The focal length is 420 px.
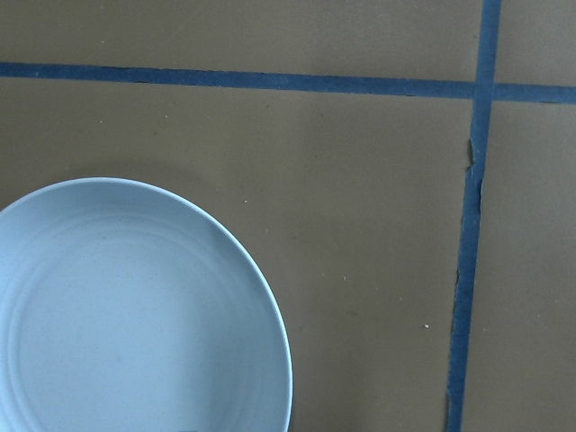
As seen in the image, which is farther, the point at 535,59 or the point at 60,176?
the point at 60,176

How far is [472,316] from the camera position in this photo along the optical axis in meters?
0.245

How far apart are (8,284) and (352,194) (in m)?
0.222

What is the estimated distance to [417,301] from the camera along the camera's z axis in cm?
24.9

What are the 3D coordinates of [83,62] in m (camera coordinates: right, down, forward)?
(-0.137, -0.101, 0.276)

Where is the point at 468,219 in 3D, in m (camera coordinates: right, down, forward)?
(0.105, 0.003, 0.244)

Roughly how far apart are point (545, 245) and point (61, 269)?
29.6 cm

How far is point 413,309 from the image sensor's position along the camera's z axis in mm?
249

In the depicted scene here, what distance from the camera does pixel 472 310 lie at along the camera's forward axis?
245 mm

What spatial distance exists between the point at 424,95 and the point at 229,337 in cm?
18.8

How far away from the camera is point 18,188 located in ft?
0.933

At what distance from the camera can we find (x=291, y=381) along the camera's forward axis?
0.752 feet

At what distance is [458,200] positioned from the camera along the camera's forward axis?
0.245 m

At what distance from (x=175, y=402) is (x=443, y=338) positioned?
0.170 meters

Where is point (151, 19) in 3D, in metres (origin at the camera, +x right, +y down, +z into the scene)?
(-0.089, -0.127, 0.269)

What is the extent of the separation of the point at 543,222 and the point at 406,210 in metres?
0.077

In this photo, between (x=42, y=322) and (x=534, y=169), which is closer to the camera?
(x=534, y=169)

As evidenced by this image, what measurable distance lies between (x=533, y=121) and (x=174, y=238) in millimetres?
224

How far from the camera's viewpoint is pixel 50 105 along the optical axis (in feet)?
0.916

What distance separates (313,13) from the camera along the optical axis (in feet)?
0.838

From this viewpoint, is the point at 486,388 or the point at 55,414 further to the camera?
the point at 55,414
